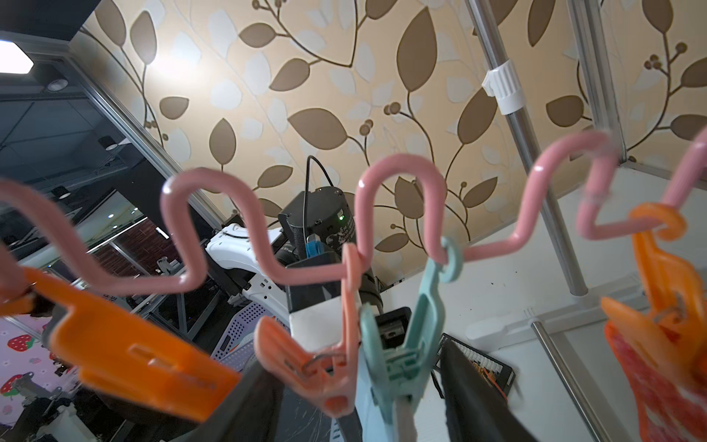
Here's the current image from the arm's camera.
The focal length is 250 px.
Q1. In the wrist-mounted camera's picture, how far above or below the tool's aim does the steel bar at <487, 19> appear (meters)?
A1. 0.14 m up

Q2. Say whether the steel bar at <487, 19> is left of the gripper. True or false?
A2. false

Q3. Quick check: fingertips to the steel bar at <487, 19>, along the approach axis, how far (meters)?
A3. 0.25 m

